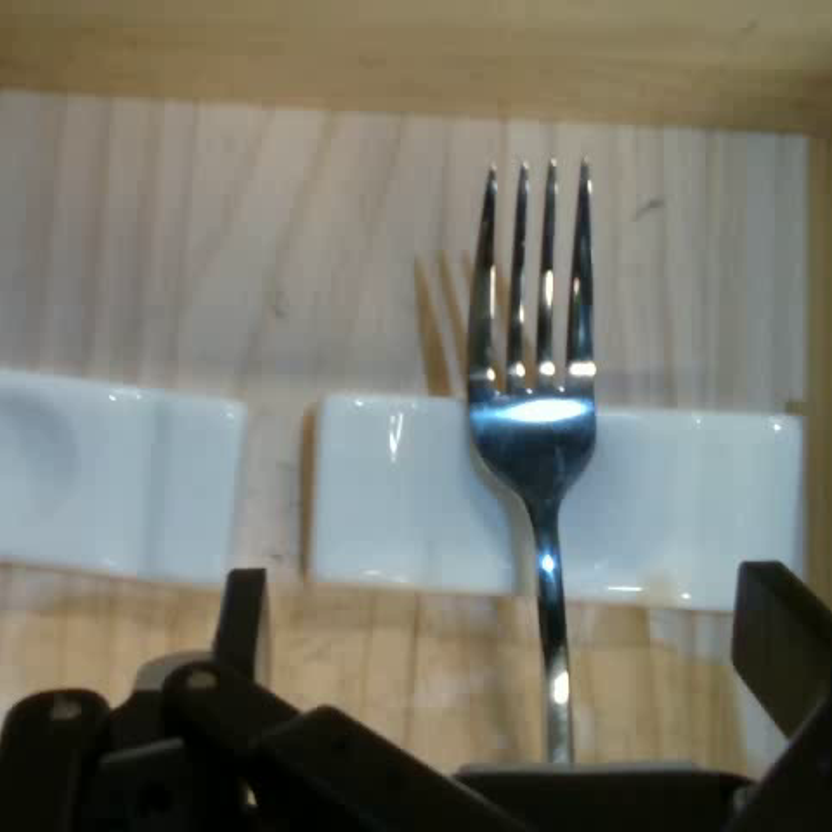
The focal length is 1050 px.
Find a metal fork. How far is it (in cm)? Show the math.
Pixel: (533, 429)
Endpoints: (484, 461), (586, 461)
Size in the image = 586 - 484 = 102 px
Actual size ≈ 2.1 cm
Depth = focal length × actual size / size in the image = 1050 × 2.1 / 102 = 21.6 cm
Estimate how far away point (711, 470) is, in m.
0.226
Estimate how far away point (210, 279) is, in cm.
25.4
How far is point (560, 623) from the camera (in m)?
0.223
